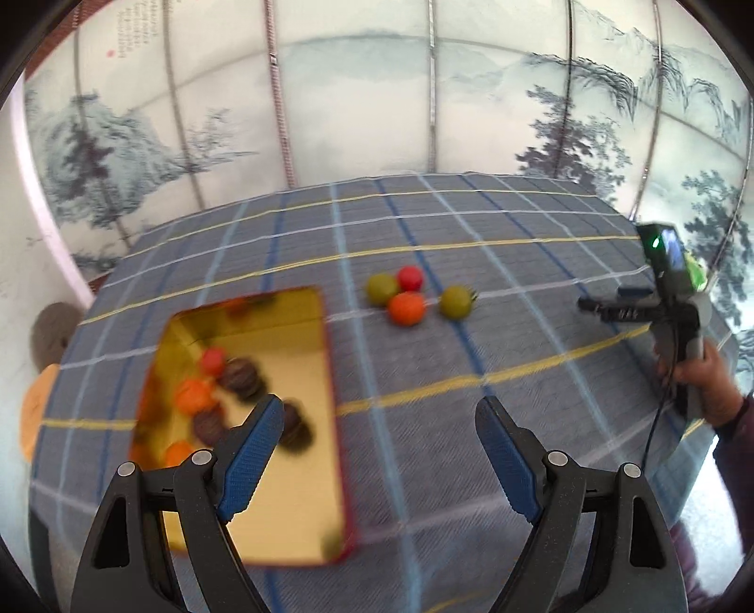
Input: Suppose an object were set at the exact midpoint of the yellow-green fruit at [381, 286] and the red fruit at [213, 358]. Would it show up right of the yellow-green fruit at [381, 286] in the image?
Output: no
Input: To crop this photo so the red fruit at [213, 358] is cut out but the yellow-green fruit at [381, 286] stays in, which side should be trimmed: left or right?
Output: left
